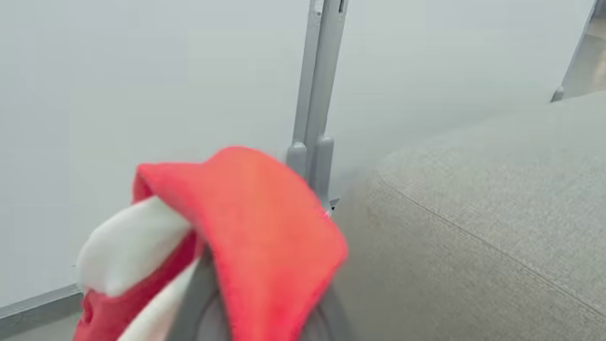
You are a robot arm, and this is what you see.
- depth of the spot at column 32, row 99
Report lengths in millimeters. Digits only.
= 553
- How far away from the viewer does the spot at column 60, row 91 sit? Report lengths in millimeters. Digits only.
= 570
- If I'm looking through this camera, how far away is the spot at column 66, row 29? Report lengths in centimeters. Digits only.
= 54
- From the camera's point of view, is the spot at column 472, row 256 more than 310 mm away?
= yes
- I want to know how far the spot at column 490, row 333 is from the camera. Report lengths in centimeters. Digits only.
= 43
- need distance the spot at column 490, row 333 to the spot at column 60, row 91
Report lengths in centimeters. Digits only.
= 56
